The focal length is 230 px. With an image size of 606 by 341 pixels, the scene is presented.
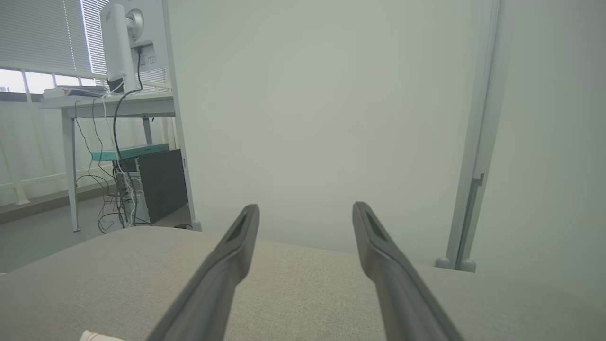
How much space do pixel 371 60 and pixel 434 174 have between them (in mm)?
375

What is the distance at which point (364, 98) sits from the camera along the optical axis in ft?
2.23

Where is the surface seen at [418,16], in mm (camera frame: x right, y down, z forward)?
(301, -450, 584)

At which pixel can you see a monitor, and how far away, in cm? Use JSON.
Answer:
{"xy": [124, 40], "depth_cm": 105.5}

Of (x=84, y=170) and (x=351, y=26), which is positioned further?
(x=84, y=170)

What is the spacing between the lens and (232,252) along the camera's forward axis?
0.08 m

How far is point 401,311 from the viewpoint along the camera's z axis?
6.1cm

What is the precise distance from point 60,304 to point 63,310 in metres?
0.02

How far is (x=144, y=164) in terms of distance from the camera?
1.53 m

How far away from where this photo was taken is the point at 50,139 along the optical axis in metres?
1.96

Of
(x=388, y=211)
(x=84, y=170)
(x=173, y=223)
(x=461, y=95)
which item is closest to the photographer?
(x=461, y=95)

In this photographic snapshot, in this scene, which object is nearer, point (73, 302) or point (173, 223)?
point (73, 302)

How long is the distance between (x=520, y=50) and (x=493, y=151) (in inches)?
9.76

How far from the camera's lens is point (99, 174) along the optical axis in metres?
2.07

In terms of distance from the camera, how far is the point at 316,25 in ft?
2.18

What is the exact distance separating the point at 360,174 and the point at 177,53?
789mm

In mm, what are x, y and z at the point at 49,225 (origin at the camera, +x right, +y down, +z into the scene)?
(-1797, 248, 1587)

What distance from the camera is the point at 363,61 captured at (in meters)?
0.66
